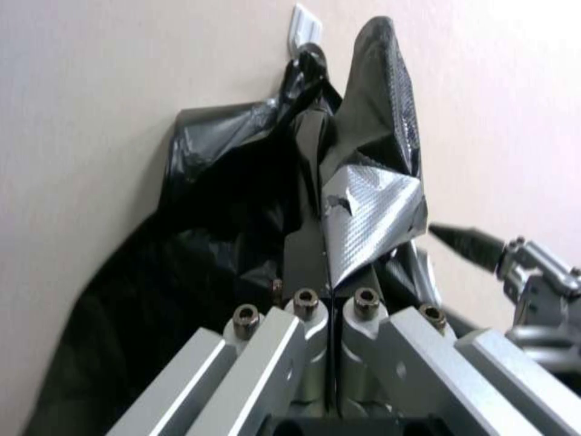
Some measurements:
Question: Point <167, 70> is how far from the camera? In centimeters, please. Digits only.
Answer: 32.3

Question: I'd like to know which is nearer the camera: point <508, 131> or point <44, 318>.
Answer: point <44, 318>

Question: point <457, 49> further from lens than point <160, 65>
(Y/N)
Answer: Y

